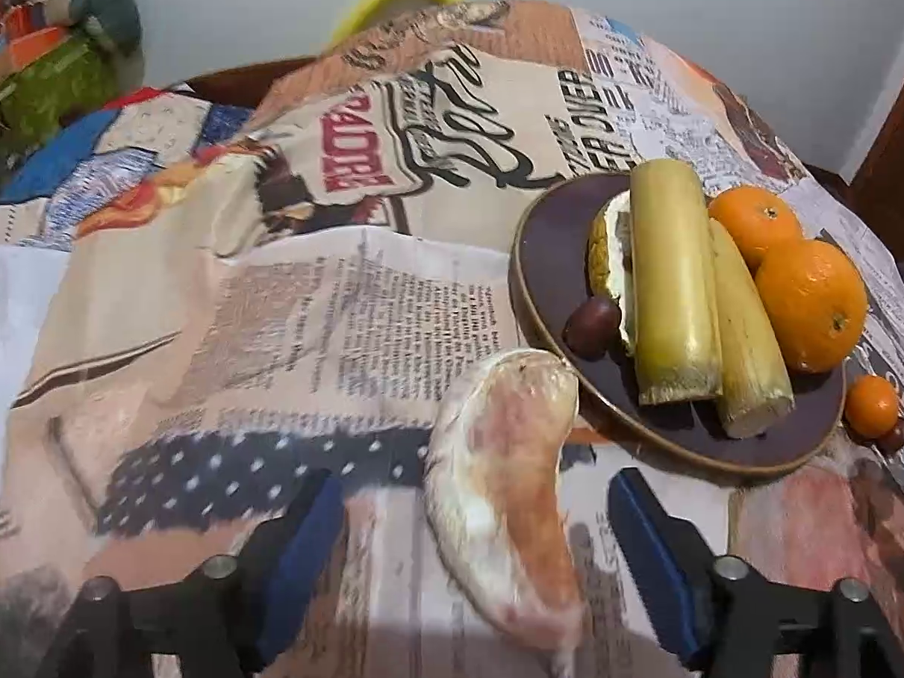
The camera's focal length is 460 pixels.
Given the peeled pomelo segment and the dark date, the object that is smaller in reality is the dark date.
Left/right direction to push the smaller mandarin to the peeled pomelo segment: left.
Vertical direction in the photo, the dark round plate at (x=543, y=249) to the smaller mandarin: down.
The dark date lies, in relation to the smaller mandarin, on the left side of it in the image.
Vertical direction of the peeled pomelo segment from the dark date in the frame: down
